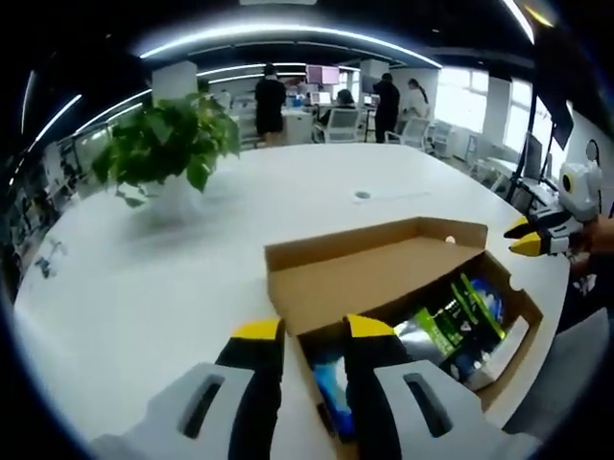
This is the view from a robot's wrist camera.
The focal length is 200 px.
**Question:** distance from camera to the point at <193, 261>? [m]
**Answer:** 0.321 meters.

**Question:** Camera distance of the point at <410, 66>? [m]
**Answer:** 4.170 meters.

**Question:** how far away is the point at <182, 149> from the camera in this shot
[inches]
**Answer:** 12.2 inches.

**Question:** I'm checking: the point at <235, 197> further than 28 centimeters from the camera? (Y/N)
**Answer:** Y.

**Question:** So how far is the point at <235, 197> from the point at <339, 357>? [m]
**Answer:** 0.462 meters.

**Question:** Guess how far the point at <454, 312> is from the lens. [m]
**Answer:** 0.187 meters.

